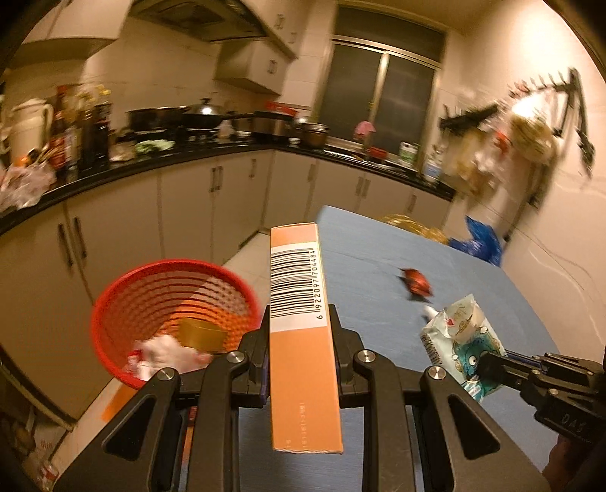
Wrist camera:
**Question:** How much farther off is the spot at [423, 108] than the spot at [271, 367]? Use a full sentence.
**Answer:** Along the depth axis, the spot at [423, 108] lies beyond the spot at [271, 367] by 1.651m.

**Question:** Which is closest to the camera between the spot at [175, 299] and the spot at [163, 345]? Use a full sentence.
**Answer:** In the depth comparison of the spot at [175, 299] and the spot at [163, 345], the closer one is the spot at [163, 345].

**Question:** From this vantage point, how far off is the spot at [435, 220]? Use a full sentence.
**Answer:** The range from the camera to the spot at [435, 220] is 1.586m.

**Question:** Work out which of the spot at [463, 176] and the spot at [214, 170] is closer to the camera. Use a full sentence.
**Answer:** Between the spot at [463, 176] and the spot at [214, 170], the one that comes first in depth is the spot at [214, 170].

